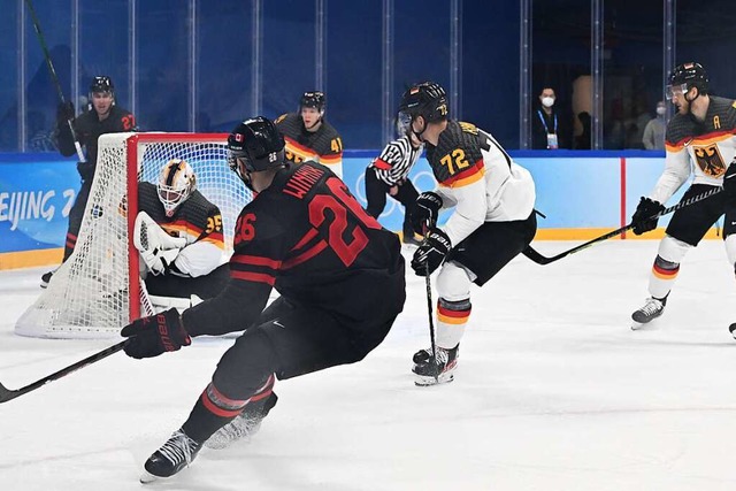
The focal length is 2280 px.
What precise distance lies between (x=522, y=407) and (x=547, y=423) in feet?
1.31

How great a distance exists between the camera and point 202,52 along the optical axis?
19.0 m

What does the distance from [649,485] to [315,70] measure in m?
14.6

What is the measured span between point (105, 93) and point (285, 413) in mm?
5613

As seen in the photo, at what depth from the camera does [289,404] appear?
22.2ft

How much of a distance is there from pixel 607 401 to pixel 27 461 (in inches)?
80.4

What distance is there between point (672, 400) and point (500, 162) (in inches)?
41.5

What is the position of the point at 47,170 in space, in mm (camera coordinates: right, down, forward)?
(-1931, -451, 13745)

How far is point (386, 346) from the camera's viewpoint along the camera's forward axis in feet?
28.8

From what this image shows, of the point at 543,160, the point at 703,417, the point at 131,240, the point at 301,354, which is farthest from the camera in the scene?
the point at 543,160

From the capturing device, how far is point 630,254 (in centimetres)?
1511

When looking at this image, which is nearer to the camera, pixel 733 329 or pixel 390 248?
pixel 390 248

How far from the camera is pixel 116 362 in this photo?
315 inches

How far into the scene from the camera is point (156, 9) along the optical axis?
18.6m

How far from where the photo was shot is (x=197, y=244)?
8911mm

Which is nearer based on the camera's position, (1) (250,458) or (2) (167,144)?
(1) (250,458)

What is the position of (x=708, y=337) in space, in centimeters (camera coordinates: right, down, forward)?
(137, 37, 915)

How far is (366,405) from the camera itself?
6.78 m

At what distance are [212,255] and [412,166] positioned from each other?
19.1 feet

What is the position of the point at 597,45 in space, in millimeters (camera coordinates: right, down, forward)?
(1936, -1689, 19238)

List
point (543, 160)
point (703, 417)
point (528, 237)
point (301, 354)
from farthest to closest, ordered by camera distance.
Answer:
point (543, 160), point (528, 237), point (703, 417), point (301, 354)

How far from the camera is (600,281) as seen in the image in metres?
12.6

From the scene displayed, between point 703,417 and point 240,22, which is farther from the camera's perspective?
point 240,22
